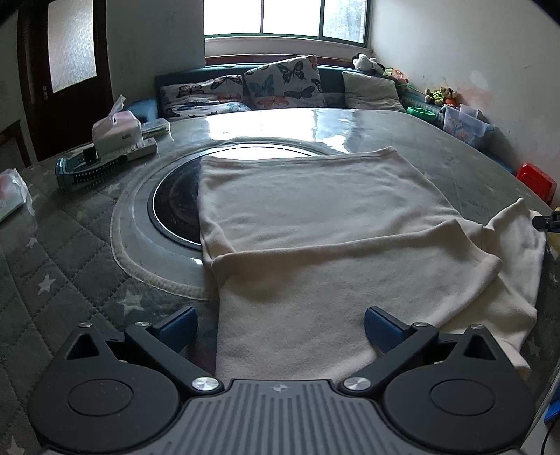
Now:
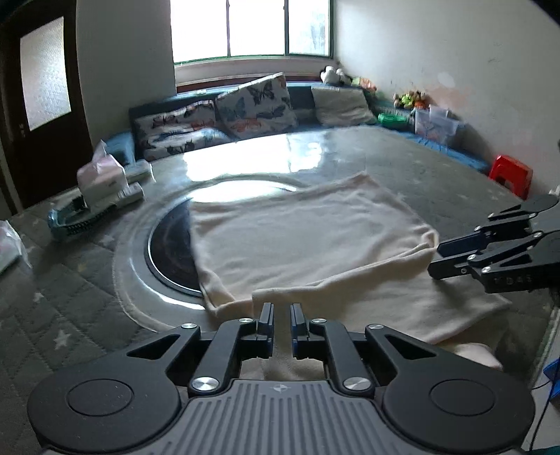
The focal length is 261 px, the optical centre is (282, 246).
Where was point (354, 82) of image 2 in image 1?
[386, 72]
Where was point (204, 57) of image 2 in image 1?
[236, 32]
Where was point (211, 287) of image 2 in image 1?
[212, 238]
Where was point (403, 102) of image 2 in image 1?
[433, 97]
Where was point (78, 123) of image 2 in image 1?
[102, 87]
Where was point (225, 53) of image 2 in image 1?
[257, 30]
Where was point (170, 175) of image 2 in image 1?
[188, 133]
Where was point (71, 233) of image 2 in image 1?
[77, 181]
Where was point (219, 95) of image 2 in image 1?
[249, 70]
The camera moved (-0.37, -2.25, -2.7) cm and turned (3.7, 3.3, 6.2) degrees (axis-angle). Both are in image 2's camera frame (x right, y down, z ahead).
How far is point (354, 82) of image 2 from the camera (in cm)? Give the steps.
Same point in image 1: (386, 72)
Lens distortion: too large to triangulate
Estimated depth: about 230.9 cm
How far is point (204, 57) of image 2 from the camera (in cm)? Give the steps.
Same point in image 1: (236, 32)
Lens distortion: too large to triangulate
Estimated depth: about 214.5 cm
